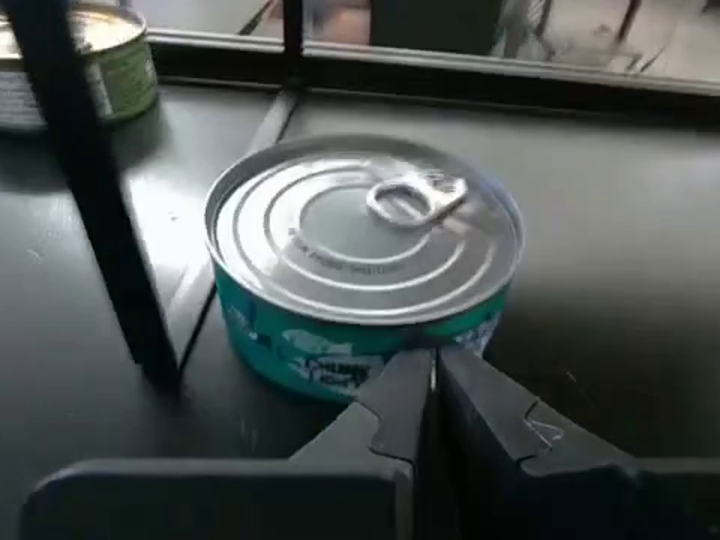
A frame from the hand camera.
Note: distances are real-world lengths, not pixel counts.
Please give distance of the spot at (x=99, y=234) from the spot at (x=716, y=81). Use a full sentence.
The spot at (x=99, y=234) and the spot at (x=716, y=81) sit about 33.6 centimetres from each other.
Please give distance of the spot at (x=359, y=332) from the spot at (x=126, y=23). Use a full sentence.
The spot at (x=359, y=332) and the spot at (x=126, y=23) sit about 23.0 centimetres from each other.
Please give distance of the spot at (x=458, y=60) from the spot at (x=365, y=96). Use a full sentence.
The spot at (x=458, y=60) and the spot at (x=365, y=96) sit about 5.9 centimetres from each other.
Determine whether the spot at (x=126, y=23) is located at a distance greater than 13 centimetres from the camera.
Yes
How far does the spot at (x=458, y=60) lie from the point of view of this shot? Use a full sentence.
Along the camera's viewing axis, the spot at (x=458, y=60) is 27.9 centimetres out.
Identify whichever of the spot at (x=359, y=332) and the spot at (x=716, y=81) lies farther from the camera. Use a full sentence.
Given the spot at (x=359, y=332) and the spot at (x=716, y=81), the farther one from the lens is the spot at (x=716, y=81).
